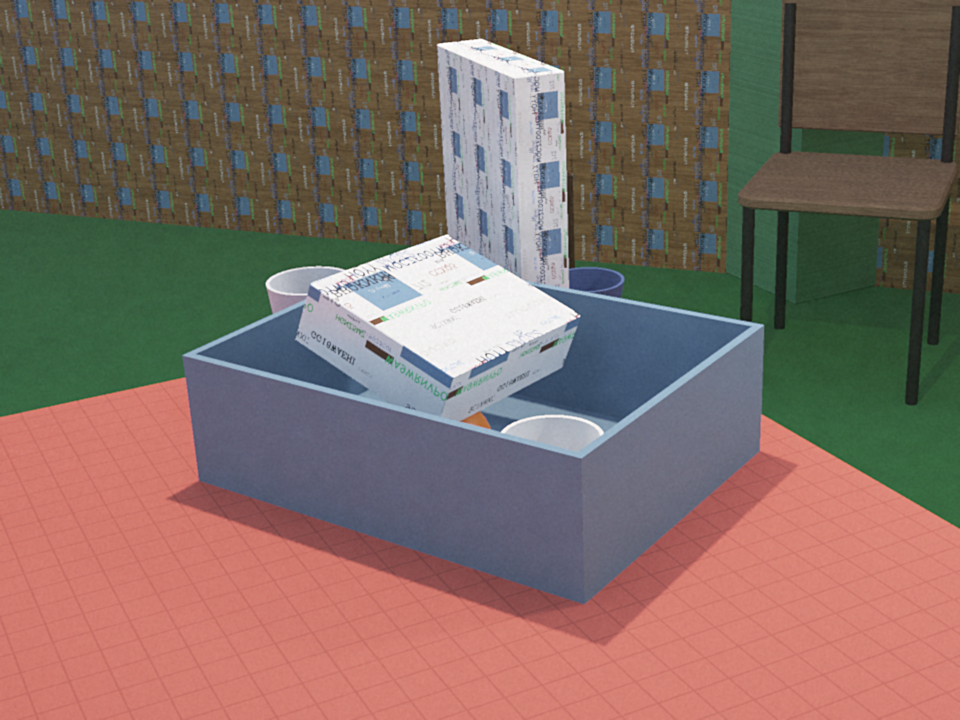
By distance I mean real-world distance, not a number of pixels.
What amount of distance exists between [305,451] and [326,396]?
0.063 meters

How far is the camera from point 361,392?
146.3cm

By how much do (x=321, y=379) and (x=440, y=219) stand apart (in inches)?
122.45

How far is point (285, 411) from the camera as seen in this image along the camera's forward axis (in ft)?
3.962

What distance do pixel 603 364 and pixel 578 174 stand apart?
293.9cm

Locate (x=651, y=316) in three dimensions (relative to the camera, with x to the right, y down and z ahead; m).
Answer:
(0.154, -0.039, 1.321)

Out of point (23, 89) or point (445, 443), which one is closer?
point (445, 443)

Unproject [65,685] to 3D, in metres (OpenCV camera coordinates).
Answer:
(-0.287, 0.226, 1.020)

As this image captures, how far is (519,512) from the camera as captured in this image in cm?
109.4

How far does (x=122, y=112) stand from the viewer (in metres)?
4.802

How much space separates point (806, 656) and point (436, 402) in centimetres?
35.4

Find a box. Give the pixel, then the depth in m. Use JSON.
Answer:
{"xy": [437, 329], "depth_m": 1.224}

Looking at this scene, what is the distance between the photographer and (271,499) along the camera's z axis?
1256 mm

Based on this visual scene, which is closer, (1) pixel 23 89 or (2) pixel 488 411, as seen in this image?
(2) pixel 488 411

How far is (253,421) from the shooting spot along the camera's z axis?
1.235 meters

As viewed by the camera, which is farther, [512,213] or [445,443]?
[512,213]

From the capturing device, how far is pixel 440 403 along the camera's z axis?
1.182 m

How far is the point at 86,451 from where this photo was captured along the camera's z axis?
1373 millimetres
